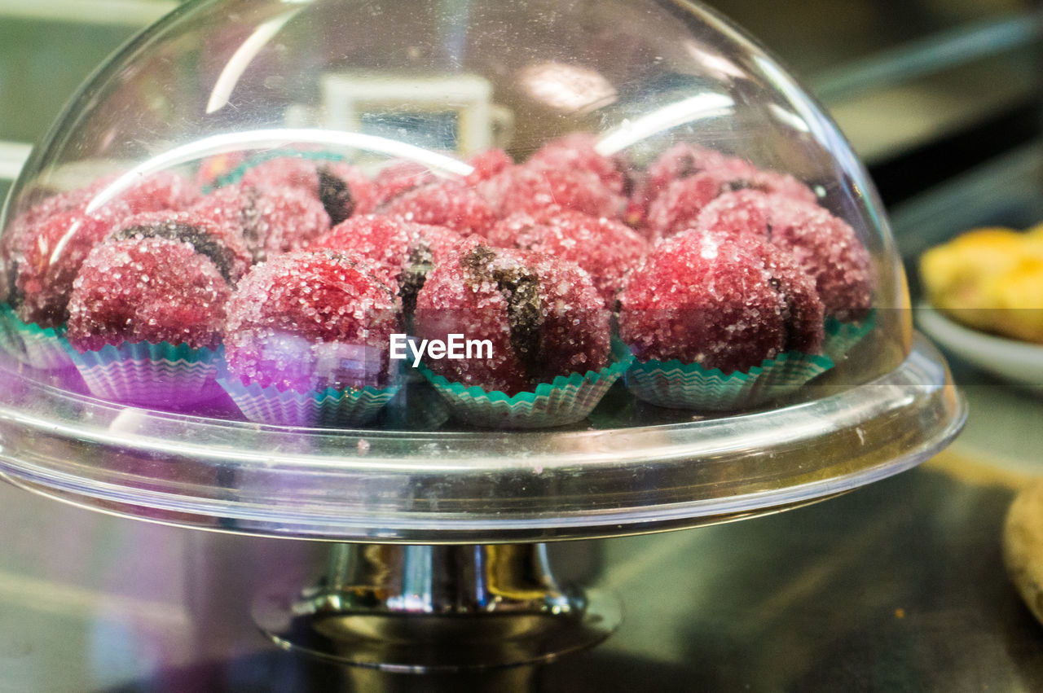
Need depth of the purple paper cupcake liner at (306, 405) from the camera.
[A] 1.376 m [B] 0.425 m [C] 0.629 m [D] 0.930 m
B

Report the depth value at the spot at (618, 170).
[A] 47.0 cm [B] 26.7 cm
A

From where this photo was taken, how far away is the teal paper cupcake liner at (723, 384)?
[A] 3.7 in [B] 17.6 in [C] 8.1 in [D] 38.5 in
B

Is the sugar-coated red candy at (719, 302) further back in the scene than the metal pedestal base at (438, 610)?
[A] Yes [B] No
B

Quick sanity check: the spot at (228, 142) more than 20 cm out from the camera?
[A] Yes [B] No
A

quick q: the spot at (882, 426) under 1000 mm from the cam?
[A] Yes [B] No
A

